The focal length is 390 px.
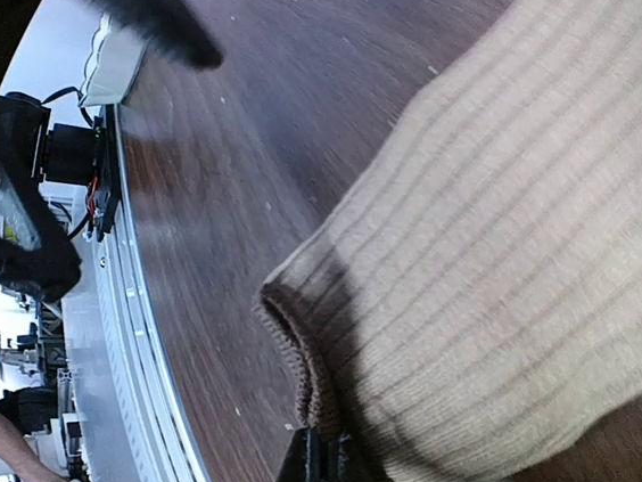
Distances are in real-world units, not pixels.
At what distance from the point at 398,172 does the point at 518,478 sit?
7.4 cm

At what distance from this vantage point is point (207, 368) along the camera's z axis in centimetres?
16.4

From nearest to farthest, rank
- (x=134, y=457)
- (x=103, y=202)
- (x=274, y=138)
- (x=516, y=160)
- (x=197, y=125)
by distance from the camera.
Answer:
(x=516, y=160) → (x=274, y=138) → (x=197, y=125) → (x=134, y=457) → (x=103, y=202)

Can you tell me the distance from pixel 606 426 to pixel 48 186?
2.438ft

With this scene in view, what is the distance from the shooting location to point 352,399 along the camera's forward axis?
0.306ft

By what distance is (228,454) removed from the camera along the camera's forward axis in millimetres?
148

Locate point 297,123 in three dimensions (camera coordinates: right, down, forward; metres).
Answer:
(-0.008, -0.039, 0.125)

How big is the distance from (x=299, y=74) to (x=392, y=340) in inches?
3.68

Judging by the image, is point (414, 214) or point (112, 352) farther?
point (112, 352)

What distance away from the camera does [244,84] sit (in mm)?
156

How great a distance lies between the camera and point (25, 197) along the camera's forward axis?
8.9cm

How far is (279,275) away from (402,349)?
50 mm

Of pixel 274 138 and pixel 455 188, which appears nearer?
pixel 455 188

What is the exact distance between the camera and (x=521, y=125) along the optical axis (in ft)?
0.221

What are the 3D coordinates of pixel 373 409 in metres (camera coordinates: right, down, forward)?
(0.013, 0.041, 0.087)

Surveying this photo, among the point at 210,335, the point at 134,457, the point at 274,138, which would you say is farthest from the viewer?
the point at 134,457

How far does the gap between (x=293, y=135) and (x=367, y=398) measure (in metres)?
0.085

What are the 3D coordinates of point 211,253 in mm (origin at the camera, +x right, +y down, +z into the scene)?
(-48, 6, 164)

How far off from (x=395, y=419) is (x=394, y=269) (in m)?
0.035

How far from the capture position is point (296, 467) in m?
0.072

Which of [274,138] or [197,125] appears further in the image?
[197,125]

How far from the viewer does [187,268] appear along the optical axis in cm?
18.5

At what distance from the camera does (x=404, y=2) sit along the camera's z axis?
0.306 ft
